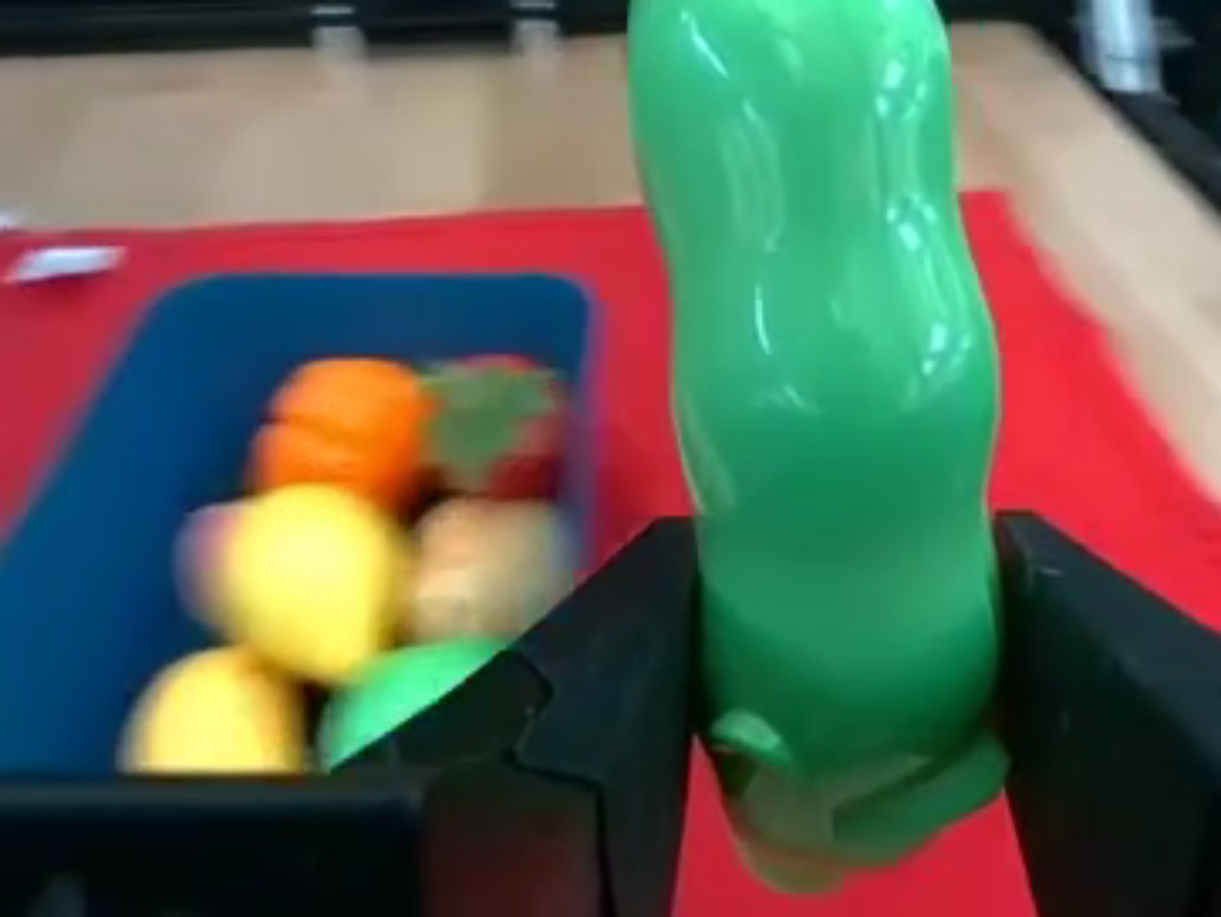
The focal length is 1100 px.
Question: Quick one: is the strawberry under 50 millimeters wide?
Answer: yes

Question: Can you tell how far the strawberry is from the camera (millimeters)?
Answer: 281

